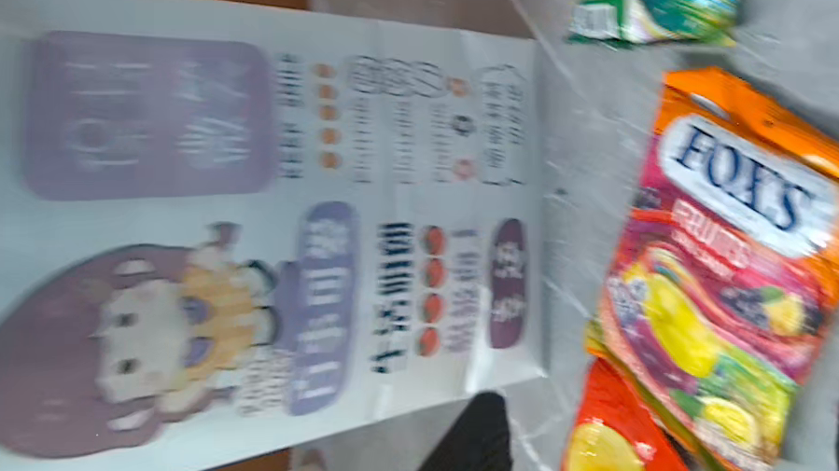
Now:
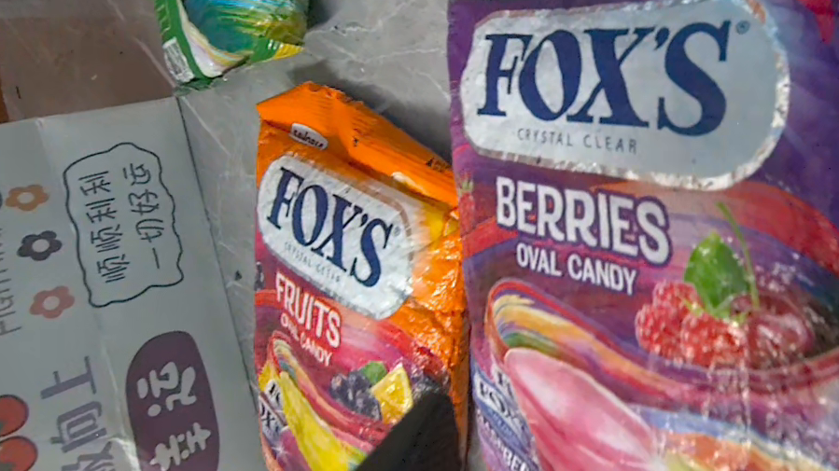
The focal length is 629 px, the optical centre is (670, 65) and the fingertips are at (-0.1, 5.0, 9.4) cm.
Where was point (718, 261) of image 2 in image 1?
out of view
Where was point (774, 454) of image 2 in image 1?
out of view
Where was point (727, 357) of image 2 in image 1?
out of view
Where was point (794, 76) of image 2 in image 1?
out of view
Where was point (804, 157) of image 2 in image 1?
out of view
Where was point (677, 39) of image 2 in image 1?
out of view
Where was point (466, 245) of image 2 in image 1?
out of view
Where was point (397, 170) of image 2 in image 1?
[814, 153]
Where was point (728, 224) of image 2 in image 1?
out of view
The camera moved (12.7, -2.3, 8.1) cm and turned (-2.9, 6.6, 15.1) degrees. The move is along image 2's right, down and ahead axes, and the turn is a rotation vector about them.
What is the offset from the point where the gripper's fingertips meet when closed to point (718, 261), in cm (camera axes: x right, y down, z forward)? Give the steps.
In image 1: out of view, so can't triangulate
Depth by eye ≈ 11.3 cm
Right of the camera ≈ 0.9 cm
Down from the camera ≈ 3.3 cm
From the fingertips = (right, down, depth) − fingertips = (0.9, 3.3, 11.3) − (-0.1, 5.0, 9.4) = (1.0, -1.7, 1.9) cm
Between the fingers? no
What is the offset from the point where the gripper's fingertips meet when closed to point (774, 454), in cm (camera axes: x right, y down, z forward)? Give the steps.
In image 1: out of view, so can't triangulate
Depth by eye ≈ 11.1 cm
Right of the camera ≈ 1.8 cm
Down from the camera ≈ 6.4 cm
From the fingertips = (right, down, depth) − fingertips = (1.8, 6.4, 11.1) − (-0.1, 5.0, 9.4) = (1.9, 1.4, 1.7) cm
Between the fingers? no
